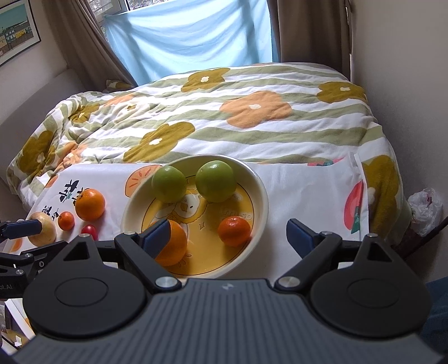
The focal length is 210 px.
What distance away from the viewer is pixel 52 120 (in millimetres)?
848

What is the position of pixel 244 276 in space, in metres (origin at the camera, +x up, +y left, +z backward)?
(-0.120, -0.021, -0.217)

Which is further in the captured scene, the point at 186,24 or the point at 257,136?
the point at 186,24

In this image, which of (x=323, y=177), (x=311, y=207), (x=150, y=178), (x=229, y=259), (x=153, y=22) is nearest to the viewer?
(x=229, y=259)

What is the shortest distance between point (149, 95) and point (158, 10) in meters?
0.737

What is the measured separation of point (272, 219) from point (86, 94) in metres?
1.709

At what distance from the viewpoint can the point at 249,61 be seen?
140.0cm

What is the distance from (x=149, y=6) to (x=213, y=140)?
1.323 metres

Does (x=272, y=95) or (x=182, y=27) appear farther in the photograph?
(x=182, y=27)

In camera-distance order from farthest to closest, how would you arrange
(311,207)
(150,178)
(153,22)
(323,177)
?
1. (153,22)
2. (150,178)
3. (323,177)
4. (311,207)

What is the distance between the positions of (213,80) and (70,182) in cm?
89.4

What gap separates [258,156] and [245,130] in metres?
0.145

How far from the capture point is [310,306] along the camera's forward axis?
0.046 metres

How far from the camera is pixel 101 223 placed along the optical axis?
1.023 ft

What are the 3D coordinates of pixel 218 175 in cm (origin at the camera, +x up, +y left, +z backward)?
(-0.4, 1.1, -26.6)

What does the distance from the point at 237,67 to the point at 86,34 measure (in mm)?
1321

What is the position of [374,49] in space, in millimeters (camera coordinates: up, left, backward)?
(602, -726, -688)

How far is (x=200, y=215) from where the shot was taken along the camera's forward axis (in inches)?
11.11

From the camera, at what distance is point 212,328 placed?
39 mm

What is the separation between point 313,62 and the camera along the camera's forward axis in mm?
1159

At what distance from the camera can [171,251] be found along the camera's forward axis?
0.204 meters

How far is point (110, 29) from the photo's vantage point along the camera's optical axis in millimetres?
1237
